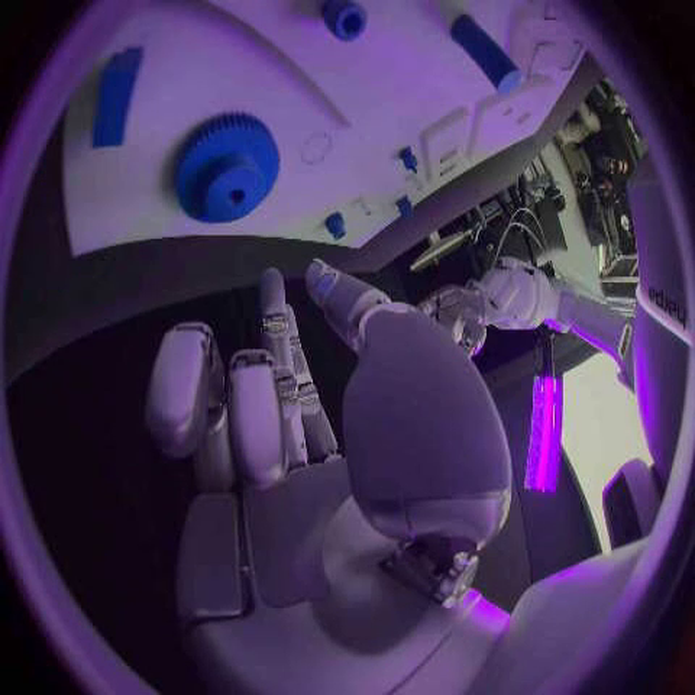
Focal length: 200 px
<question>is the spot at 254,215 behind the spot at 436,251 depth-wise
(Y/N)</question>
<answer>N</answer>
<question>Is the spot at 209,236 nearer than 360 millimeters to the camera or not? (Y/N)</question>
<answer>Y</answer>
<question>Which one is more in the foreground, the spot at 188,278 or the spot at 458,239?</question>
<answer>The nearer to the camera, of the spot at 188,278 and the spot at 458,239, is the spot at 188,278.</answer>
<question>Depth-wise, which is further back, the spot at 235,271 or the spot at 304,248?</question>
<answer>Measured from the camera, the farther of the spot at 235,271 and the spot at 304,248 is the spot at 304,248.</answer>
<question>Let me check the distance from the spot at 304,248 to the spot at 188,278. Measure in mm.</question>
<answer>Straight-line distance, the spot at 304,248 to the spot at 188,278: 163 millimeters.</answer>
